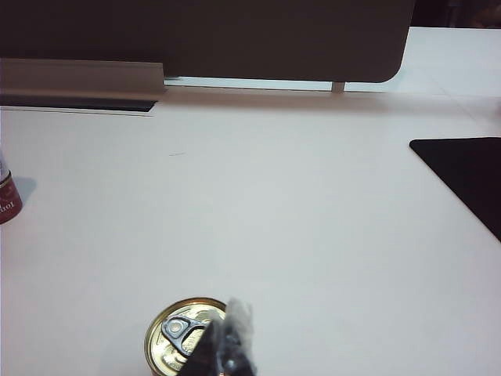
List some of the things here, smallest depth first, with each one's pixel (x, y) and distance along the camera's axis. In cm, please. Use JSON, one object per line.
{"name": "gold tin can", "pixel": [173, 335], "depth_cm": 20.3}
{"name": "black mouse pad", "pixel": [470, 168], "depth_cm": 44.0}

